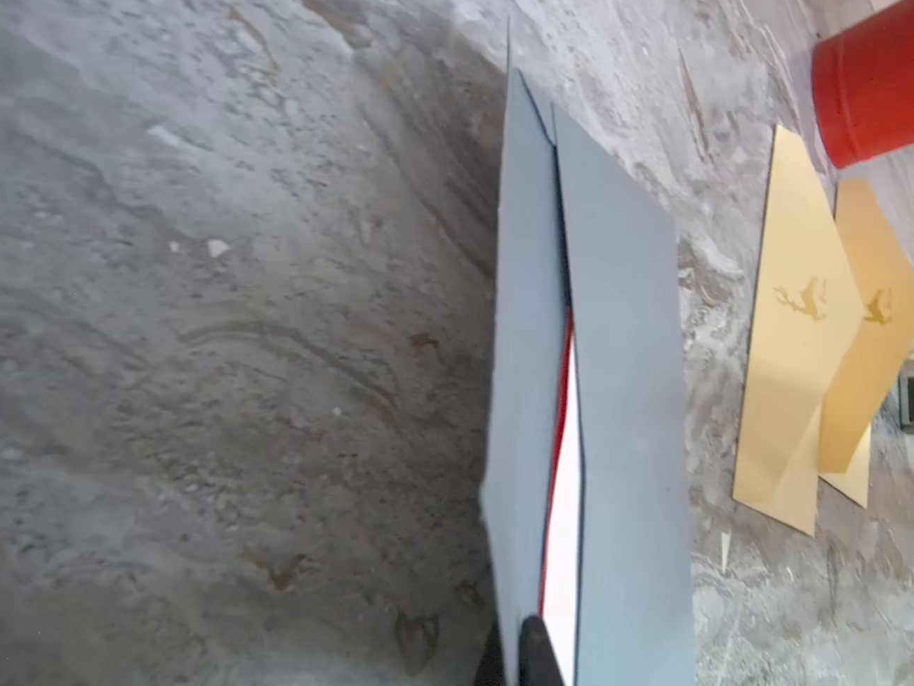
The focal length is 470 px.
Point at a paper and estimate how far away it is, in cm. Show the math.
Pixel: (810, 309)
Endpoints: (782, 521), (822, 189)
Size in the image = √((822 - 782)² + (521 - 189)²) = 334 px
Real size ≈ 18.5 cm
Distance from the camera = focal length · real size / size in the image = 470 · 18.5 / 334 = 26.0 cm
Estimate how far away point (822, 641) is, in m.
0.305
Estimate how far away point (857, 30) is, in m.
0.325
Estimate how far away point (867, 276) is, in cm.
33.0
